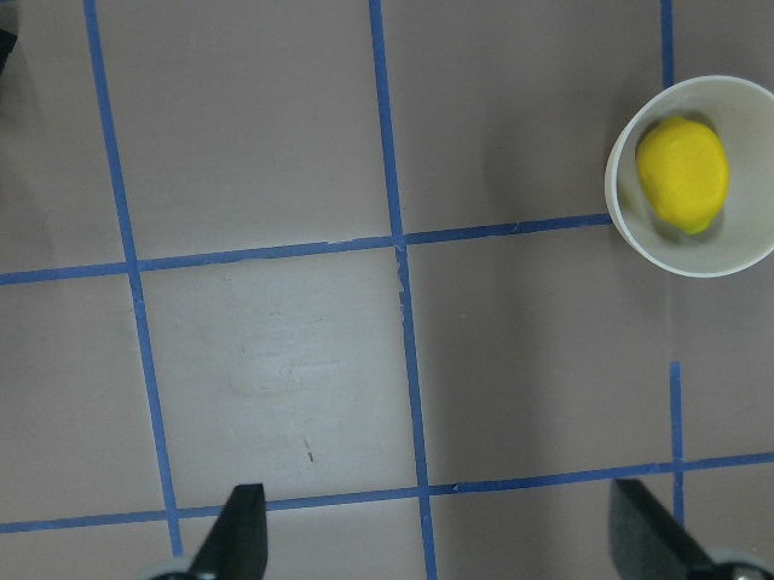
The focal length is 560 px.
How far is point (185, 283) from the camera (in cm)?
49.9
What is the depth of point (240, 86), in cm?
47.5
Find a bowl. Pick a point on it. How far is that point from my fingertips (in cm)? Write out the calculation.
Where the fingertips would meet: at (433, 493), depth ~ 16.0 cm
Bowl: at (734, 105), depth ~ 43.7 cm
Forward = object depth - fingertip depth = 43.7 - 16.0 = 27.7 cm
Right of the fingertips ~ 25.7 cm
Down from the fingertips ~ -20.4 cm
Distance = sqrt(forward**2 + right**2 + down**2) = sqrt(27.7**2 + 25.7**2 + (-20.4)**2) = 42.9 cm
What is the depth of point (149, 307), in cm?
50.2
